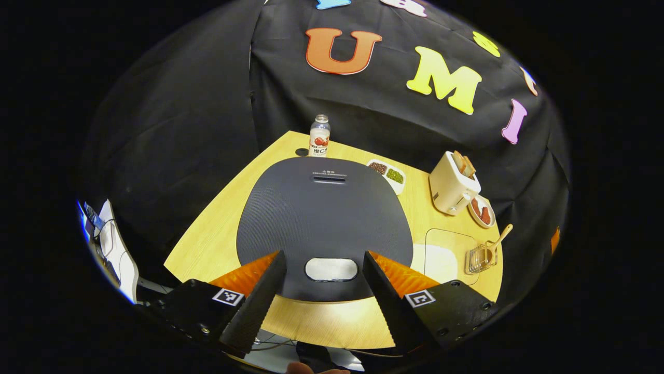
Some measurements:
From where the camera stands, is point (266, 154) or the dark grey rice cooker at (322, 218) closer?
In the depth comparison of point (266, 154) and the dark grey rice cooker at (322, 218), the closer one is the dark grey rice cooker at (322, 218).
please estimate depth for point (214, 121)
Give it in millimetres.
The range from the camera to point (214, 121) is 545 millimetres.
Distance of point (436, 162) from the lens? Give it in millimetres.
From the lens, point (436, 162) is about 690 millimetres away.
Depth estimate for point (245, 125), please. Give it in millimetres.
The distance from the camera to point (245, 125) is 694 millimetres.
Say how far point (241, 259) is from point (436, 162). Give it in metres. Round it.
As the crow flies, point (241, 259) to point (436, 162) is 0.85 metres.
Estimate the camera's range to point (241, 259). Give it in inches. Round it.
Measured from the camera, point (241, 259) is 6 inches away.
